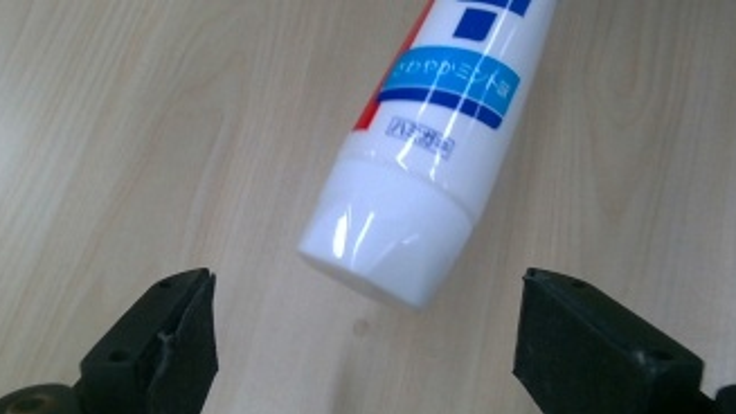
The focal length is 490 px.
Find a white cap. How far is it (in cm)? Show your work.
Pixel: (390, 237)
Edge pixels: (320, 200), (451, 265)
Size in the image = √((451 - 320)² + (265 - 200)²) = 146 px
True size ≈ 3.4 cm
Distance from the camera = focal length · true size / size in the image = 490 · 3.4 / 146 = 11.4 cm
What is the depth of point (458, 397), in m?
0.171
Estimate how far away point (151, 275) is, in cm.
19.9
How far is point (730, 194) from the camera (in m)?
0.176
